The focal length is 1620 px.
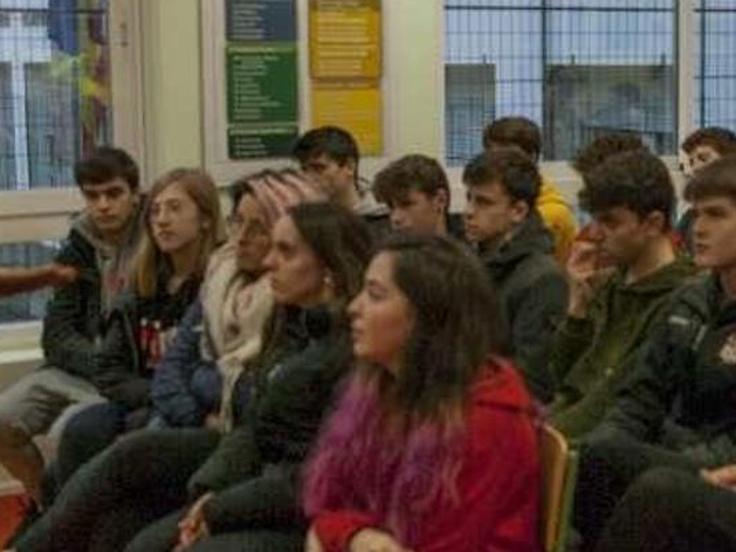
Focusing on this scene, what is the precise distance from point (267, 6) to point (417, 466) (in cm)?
303

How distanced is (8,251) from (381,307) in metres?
2.87

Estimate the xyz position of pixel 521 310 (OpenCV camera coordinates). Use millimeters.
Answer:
(359, 80, 3777)

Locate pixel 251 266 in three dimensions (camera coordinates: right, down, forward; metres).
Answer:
(-0.27, -0.02, 3.80)

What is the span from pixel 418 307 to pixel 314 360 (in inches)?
22.1

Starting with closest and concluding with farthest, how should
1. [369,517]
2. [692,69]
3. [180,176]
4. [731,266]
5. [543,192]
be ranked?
1. [369,517]
2. [731,266]
3. [180,176]
4. [543,192]
5. [692,69]

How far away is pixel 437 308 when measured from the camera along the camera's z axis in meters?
2.60

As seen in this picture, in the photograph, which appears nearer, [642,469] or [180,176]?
[642,469]

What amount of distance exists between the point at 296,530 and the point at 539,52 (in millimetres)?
3464

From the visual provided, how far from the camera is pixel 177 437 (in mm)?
3442

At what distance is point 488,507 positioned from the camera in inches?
97.4

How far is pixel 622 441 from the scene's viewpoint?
2943 mm

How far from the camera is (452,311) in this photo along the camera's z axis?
102 inches

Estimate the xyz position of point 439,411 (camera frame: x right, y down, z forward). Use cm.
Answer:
(11, 21, 252)

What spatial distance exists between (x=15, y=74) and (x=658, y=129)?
258 centimetres

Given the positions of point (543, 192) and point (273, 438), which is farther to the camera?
point (543, 192)

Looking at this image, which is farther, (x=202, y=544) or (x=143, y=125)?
(x=143, y=125)

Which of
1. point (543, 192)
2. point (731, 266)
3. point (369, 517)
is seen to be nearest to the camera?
point (369, 517)

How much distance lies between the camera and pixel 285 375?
3.16 metres

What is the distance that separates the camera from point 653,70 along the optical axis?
6.41 metres

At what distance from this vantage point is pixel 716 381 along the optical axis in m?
3.03

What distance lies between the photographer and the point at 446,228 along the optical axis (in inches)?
183

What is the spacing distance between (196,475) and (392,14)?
261 cm
